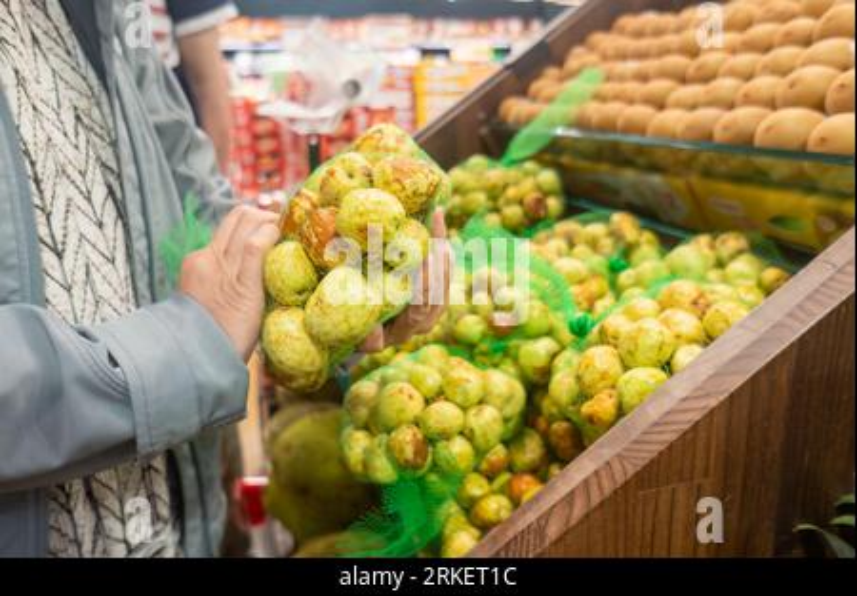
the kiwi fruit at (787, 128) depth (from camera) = 113.3 cm
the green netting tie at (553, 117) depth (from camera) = 146.9 cm
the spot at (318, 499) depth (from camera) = 122.2 cm
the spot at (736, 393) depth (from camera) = 96.6 cm
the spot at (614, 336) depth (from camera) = 104.6 cm
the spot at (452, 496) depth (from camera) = 104.6 cm
